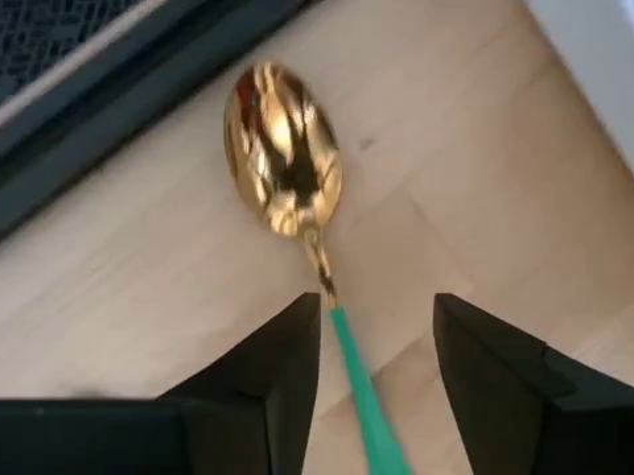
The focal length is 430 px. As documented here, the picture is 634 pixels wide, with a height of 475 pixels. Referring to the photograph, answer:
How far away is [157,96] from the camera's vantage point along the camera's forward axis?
0.120m

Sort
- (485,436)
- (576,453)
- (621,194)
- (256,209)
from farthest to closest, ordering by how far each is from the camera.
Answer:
(621,194)
(256,209)
(485,436)
(576,453)

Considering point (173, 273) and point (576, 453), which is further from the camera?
point (173, 273)

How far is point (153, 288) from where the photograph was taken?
140 millimetres

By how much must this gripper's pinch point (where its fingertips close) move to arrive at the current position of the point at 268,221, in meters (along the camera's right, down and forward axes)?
(-0.031, -0.025, 0.021)

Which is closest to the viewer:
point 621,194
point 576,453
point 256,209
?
point 576,453

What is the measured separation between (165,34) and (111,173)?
4.5 cm

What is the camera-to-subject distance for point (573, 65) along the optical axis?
0.137 meters

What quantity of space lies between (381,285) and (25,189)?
109 mm

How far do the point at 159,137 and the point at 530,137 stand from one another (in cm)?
12.3

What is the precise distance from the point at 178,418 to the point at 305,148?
0.324 feet

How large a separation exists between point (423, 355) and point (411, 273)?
3.1 cm

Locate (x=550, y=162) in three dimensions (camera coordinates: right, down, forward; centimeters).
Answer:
(8.3, -2.7, 14.7)

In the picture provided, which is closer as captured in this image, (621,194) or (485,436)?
(485,436)

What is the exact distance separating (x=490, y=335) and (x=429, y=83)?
3.63 inches

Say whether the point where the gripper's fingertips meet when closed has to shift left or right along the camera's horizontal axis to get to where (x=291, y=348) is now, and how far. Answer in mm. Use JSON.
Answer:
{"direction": "left", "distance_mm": 21}

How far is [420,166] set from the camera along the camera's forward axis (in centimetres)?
14.3

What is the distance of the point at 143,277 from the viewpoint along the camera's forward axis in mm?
139

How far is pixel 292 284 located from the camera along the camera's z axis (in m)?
0.144

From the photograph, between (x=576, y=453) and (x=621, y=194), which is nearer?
(x=576, y=453)

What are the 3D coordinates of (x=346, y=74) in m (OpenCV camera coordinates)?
(0.010, -0.052, 0.136)

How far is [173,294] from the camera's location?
0.463 feet

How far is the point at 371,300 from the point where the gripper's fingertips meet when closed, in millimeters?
40

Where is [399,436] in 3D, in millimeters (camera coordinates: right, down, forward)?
(31, 74, 157)

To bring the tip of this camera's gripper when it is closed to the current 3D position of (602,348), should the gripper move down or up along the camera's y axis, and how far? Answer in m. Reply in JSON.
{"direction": "down", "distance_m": 0.024}

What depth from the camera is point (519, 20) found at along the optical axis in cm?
13.9

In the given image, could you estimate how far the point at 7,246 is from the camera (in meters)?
0.135
